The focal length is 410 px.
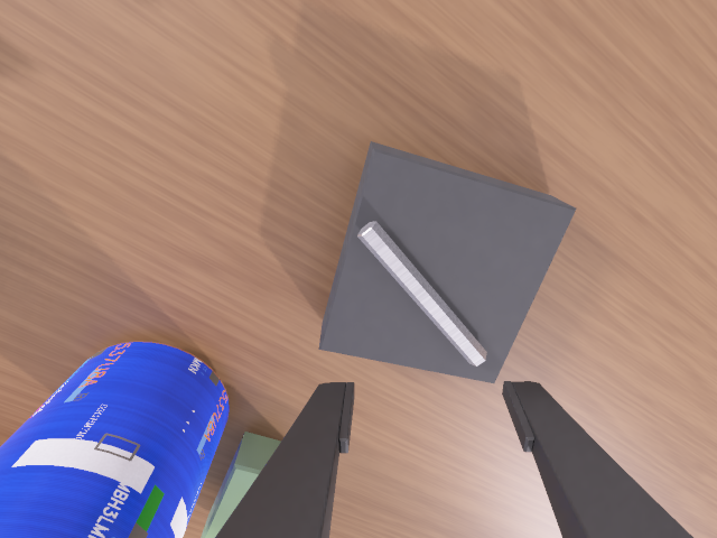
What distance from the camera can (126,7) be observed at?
13.9 cm

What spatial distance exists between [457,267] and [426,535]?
0.603 ft

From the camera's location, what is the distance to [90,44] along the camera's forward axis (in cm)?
14.3

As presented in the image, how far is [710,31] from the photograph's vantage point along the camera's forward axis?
0.459ft

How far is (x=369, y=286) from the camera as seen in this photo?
15.4 cm

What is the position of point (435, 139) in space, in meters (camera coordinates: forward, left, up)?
(0.155, -0.030, 0.049)

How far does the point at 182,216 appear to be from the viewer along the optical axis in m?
0.17

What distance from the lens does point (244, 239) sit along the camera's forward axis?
0.17 meters

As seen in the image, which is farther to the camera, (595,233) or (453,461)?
(453,461)

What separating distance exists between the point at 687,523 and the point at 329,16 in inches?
13.70

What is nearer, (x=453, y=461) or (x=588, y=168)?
(x=588, y=168)

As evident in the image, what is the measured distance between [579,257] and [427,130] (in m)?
0.09

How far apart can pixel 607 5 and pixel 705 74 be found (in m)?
0.05

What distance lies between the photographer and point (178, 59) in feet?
0.47

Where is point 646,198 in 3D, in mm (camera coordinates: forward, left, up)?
(164, -122, 30)

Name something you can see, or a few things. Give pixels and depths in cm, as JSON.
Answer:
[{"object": "box", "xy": [453, 250], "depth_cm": 14.8}, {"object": "block", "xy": [239, 479], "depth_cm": 19.1}, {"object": "can", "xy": [101, 454], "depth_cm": 13.1}]

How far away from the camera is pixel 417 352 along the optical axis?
0.17 m
